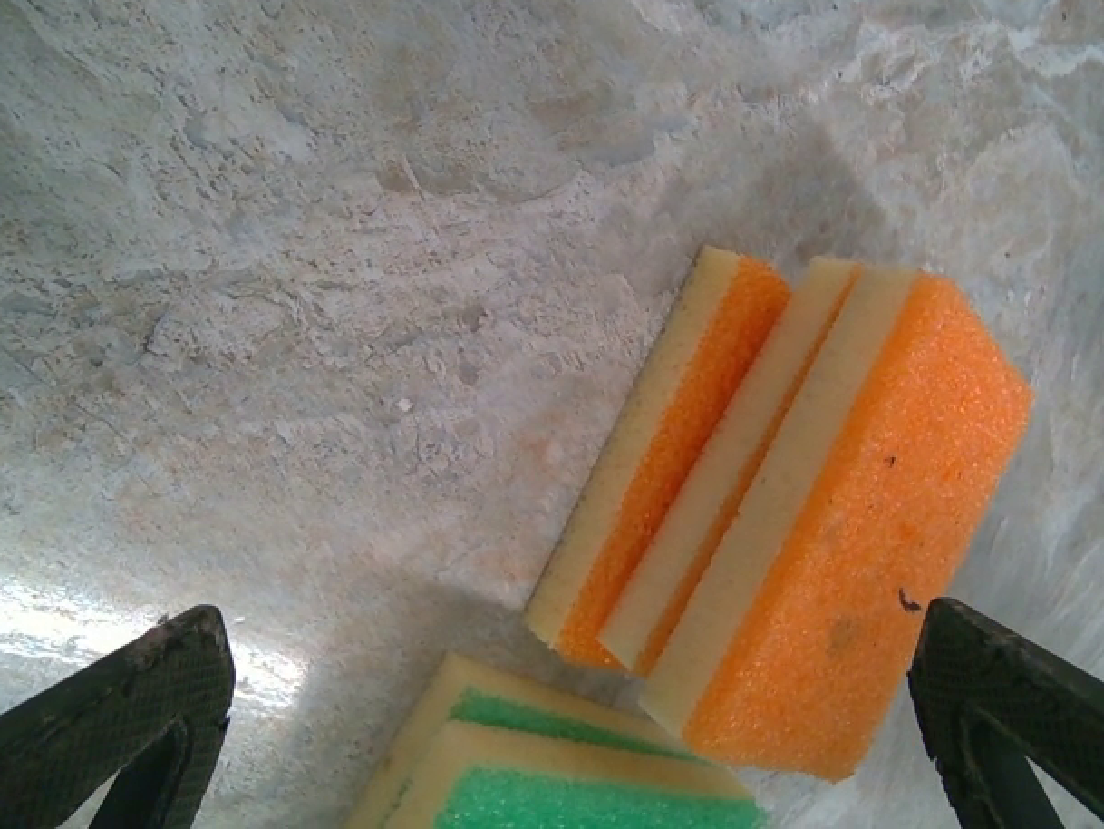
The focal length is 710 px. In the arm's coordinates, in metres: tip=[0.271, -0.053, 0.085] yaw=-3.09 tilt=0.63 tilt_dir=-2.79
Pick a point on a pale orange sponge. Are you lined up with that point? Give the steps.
Pale orange sponge: at (731, 302)
Where the gripper would land if lowered vertically: (367, 461)
Gap right in the picture: about 0.093 m
Gap up in the picture: about 0.027 m
Picture right, in the arm's axes = (cos(yaw), sin(yaw)) = (cos(-3.09), sin(-3.09)) = (-0.999, -0.052)
Picture up, in the arm's axes = (-sin(yaw), cos(yaw)) = (0.052, -0.999)
Move = gap right * picture right + gap up * picture up = 0.093 * (-0.999, -0.052) + 0.027 * (0.052, -0.999) = (-0.092, -0.032) m
New position = tip + move = (0.271, -0.053) + (-0.092, -0.032) = (0.179, -0.085) m
Length of the move = sqrt((-0.092)^2 + (-0.032)^2) = 0.097 m
Lined up (within 0.02 m)? 0.097 >= 0.02, so no
